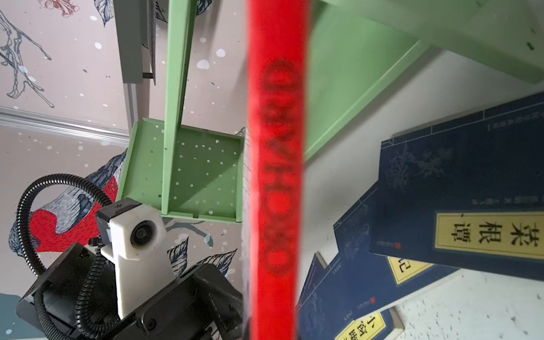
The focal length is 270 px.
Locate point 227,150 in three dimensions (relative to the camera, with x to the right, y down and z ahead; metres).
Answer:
(-0.106, -0.043, 0.649)

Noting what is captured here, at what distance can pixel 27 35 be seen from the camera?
63.0 centimetres

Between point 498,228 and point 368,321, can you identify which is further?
point 368,321

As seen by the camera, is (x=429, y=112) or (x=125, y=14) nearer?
(x=429, y=112)

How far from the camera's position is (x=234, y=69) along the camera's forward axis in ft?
2.388

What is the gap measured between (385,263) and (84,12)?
29.05 inches

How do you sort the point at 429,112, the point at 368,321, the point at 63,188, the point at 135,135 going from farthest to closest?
the point at 63,188 → the point at 135,135 → the point at 368,321 → the point at 429,112

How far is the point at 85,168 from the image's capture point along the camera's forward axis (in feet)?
2.798

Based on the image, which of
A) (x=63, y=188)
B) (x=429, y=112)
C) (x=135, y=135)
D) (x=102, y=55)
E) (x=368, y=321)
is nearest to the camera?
(x=429, y=112)

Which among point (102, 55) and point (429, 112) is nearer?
point (429, 112)

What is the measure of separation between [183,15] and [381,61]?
0.145 metres

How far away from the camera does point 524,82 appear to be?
0.228 metres

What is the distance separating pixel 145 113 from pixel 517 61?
85.6 centimetres

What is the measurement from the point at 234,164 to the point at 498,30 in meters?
0.520

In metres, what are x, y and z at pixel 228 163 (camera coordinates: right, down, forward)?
(-0.102, -0.014, 0.638)

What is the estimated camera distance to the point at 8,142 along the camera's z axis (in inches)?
31.49

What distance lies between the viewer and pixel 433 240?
10.01 inches

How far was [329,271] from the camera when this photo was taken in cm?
42.5

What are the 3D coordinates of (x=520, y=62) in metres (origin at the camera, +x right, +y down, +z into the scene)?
(0.176, -0.071, 0.195)

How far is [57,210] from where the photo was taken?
0.780 m

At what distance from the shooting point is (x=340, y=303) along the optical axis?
0.385 metres

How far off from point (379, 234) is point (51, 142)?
0.980 m

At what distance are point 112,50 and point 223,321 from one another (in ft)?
2.236
